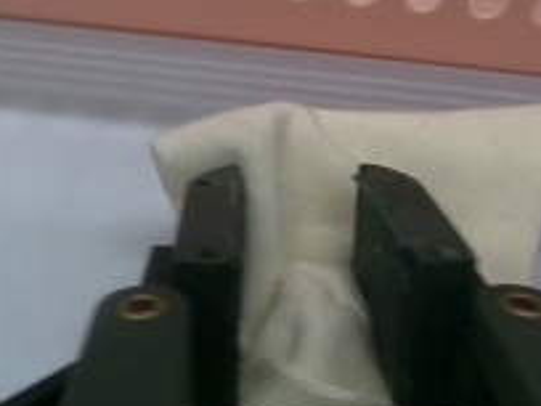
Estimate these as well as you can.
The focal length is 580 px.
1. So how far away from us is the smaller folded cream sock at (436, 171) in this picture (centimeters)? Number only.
10.0
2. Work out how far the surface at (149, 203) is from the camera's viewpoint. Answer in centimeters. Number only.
12.4
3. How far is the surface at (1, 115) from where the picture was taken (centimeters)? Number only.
13.8
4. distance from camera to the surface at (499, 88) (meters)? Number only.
0.148
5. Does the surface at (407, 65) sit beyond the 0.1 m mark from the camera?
Yes.
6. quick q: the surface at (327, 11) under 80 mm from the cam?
No.
